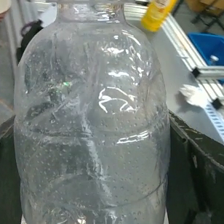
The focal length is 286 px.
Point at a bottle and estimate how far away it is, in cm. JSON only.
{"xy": [91, 119], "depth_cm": 8.7}
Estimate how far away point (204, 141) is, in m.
0.097
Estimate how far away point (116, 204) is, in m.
0.092
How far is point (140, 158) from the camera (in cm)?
9.2
